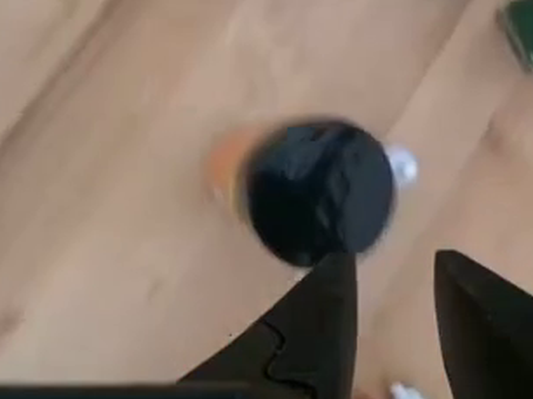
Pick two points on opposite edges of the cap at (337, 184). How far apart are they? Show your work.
Actual span: about 4.5 cm
Opposite edges: (248, 210), (390, 170)
Span in the image = sqrt((390 - 248)^2 + (210 - 170)^2) = 148 px
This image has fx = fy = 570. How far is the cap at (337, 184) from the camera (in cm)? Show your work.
Distance from the camera = focal length * actual span / span in the image = 570 * 4.5 / 148 = 17.3 cm
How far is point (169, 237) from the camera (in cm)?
25.9
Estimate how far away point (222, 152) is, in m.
0.260
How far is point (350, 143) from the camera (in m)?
0.168
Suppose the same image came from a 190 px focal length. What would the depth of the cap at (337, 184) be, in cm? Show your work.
Distance from the camera = focal length * actual span / span in the image = 190 * 4.5 / 148 = 5.8 cm
